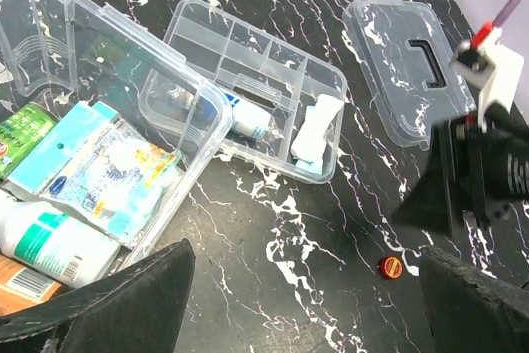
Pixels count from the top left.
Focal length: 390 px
In the horizontal range covered by the white bottle at x=46, y=240 and the white tube at x=251, y=118, is the white bottle at x=46, y=240 at the right or left end?
=> left
After rotating the image 180 degrees, does the white bottle at x=46, y=240 appear to the left of the white tube at x=251, y=118?
=> no
If this image were split down the middle into two tiles, which tile would lack the part of the green carton at x=21, y=135, right or left?
=> right
